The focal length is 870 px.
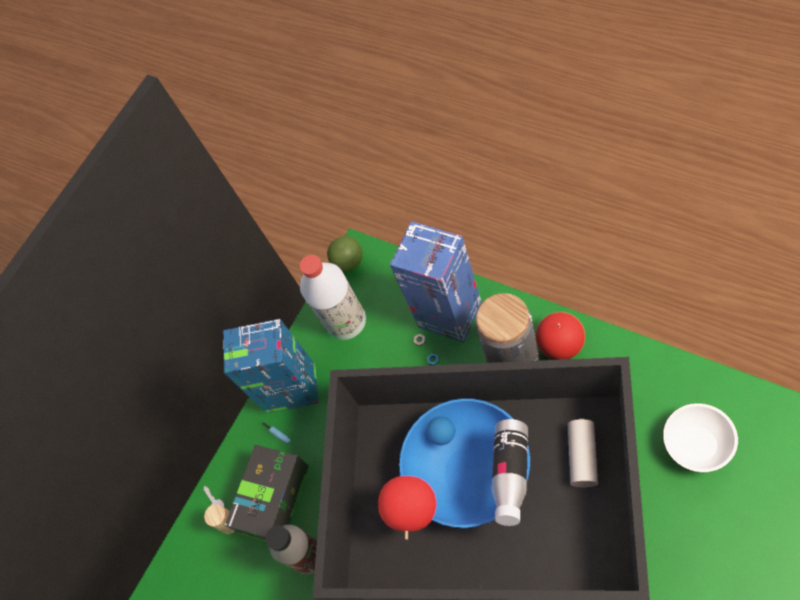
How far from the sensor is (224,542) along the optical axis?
49.22 inches

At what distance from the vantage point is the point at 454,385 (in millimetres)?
1207

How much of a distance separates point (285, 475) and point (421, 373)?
0.798ft

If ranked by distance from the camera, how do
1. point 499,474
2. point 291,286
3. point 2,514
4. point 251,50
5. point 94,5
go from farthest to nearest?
1. point 94,5
2. point 251,50
3. point 291,286
4. point 2,514
5. point 499,474

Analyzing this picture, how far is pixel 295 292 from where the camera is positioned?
192.1 centimetres

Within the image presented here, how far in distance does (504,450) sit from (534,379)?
0.12 m

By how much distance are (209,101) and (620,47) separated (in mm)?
1211

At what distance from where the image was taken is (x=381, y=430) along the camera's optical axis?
1272 mm

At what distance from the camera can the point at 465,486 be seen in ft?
3.96

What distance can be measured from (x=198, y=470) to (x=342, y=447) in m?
0.72

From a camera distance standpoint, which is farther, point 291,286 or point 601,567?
point 291,286

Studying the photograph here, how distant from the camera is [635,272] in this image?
6.875 feet

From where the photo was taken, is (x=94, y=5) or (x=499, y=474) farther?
(x=94, y=5)

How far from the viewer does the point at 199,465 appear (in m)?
1.82

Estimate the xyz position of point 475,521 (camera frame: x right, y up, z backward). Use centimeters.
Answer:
(10.0, -29.3, -115.4)

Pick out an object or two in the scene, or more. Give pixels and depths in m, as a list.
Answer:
- cylinder (218, 518): 1.211 m

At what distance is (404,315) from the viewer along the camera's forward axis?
135.1 cm

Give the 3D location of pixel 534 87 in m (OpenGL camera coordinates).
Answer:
(0.371, 0.586, -2.404)
